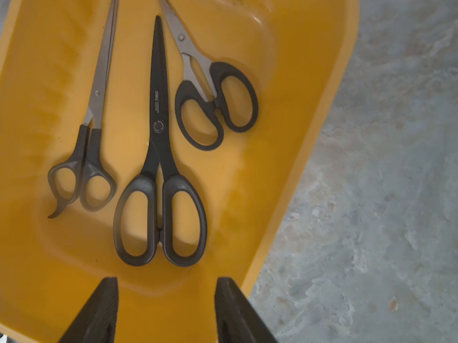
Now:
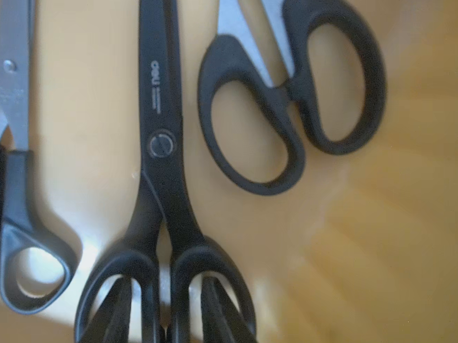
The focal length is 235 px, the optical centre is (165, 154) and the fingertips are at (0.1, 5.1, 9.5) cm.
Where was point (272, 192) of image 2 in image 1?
[210, 149]
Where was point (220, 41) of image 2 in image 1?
[184, 83]
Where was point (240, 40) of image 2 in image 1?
[192, 83]
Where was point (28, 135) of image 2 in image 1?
[100, 122]
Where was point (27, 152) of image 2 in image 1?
[100, 129]
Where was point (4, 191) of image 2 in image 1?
[88, 147]
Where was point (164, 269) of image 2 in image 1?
[158, 189]
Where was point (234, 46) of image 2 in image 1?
[190, 85]
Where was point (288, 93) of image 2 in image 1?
[214, 105]
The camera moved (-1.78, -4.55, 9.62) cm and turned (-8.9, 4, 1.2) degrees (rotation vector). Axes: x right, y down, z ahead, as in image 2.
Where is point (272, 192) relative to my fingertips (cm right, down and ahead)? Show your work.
Same point in image 1: (210, 149)
Lens distortion: small
Without the rotation = (210, 149) rotated by (8.9, -4, -1.2) degrees = (193, 112)
Parallax in y = 112 - 192 = -80 px
Pixels from centre = 112 - 154 = -42 px
Depth = (focal length * move down - pixels from centre * move ahead) / parallax = (235 * (-4.55) - (-42) * 9.62) / (-80) = (-1069.25 - (-404.04)) / (-80) = -665.21 / (-80) = 8.3 cm
Right of the camera = (x - centre x) * depth / focal length = (272 - 165) * 8.3 / 235 = 3.8 cm
Down from the camera = (y - centre y) * depth / focal length = (192 - 154) * 8.3 / 235 = 1.3 cm
Offset = (right, down, depth) - fingertips = (3.8, 1.3, 8.3) - (0.1, 5.1, 9.5) = (3.7, -3.8, -1.2) cm
If I closed now, would that point be between the fingertips? no
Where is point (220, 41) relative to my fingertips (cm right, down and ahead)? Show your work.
Same point in image 1: (184, 83)
Lens distortion: small
Without the rotation = (184, 83) rotated by (8.9, -4, -1.2) degrees = (166, 41)
Parallax in x = 166 - 220 = -54 px
Pixels from centre = 166 - 165 = 1 px
Depth = (focal length * move right - pixels from centre * move ahead) / parallax = (235 * (-1.78) - 1 * 9.62) / (-54) = (-418.3 - 9.62) / (-54) = -427.92 / (-54) = 7.9 cm
Right of the camera ~ 1.9 cm
Down from the camera ~ -3.6 cm
Offset = (right, down, depth) - fingertips = (1.9, -3.6, 7.9) - (0.1, 5.1, 9.5) = (1.8, -8.7, -1.6) cm
If I closed now, would that point be between the fingertips? no
